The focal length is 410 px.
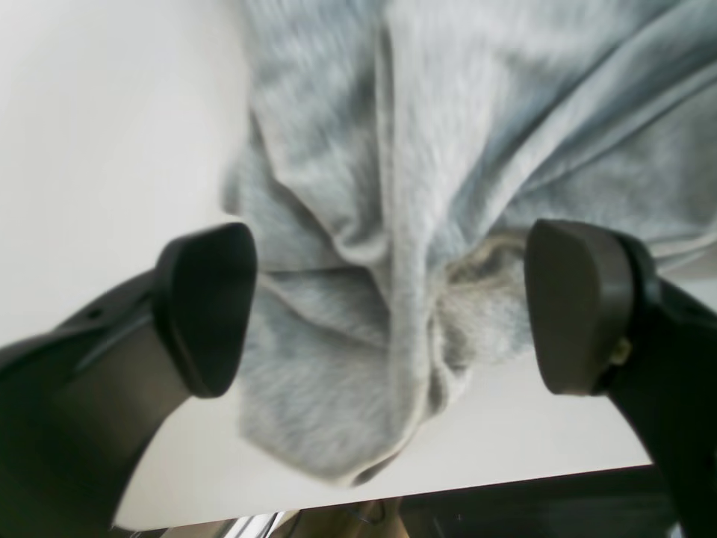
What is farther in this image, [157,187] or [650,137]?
[157,187]

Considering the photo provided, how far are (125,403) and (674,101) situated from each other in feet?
0.539

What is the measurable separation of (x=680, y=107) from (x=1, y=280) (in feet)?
1.375

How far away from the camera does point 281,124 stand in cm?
17.1

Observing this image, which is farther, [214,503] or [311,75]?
[214,503]

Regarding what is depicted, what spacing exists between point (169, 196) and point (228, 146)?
0.051 metres

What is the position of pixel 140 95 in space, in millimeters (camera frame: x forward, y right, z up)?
(213, -107, 86)

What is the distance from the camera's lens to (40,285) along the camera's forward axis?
0.304 m

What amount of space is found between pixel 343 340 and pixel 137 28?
17.5 cm

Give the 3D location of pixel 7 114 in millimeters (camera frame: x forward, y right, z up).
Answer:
(265, -210, 93)

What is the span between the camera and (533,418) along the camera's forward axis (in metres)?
0.169

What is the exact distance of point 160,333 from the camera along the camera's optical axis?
0.080 m

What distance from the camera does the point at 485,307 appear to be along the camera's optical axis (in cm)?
15.7

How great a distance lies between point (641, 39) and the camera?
0.115 m

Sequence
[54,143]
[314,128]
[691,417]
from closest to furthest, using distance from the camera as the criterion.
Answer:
[691,417]
[314,128]
[54,143]

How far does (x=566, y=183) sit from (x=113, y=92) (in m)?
0.222

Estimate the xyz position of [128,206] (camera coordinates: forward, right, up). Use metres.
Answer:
(0.241, -0.127, 0.035)

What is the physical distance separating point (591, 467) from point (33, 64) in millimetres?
350

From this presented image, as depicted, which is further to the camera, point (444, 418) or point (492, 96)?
point (444, 418)

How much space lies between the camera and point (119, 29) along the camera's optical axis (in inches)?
8.09

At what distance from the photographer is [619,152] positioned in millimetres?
128

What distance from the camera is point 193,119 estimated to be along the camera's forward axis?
0.202 m

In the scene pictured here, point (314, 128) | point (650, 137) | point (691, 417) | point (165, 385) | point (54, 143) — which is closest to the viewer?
point (691, 417)
